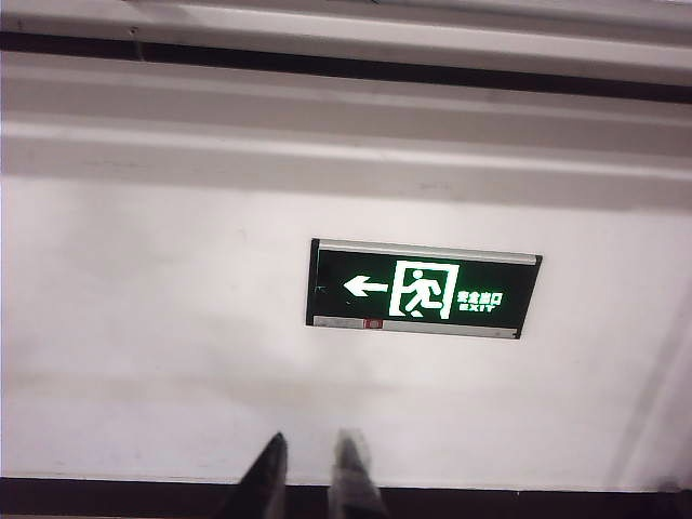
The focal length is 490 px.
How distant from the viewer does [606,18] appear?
0.371 metres

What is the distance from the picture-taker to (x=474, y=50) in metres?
0.353

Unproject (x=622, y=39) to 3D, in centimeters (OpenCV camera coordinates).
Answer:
(20.5, -16.6, 37.5)

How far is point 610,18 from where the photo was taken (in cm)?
37.1

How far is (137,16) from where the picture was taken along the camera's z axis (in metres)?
0.339

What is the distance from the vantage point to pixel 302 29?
319mm

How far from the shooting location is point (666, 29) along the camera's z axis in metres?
0.375

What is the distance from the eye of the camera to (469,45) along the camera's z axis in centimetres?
35.1

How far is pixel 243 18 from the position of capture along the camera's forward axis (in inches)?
12.60

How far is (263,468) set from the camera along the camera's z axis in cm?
8.5
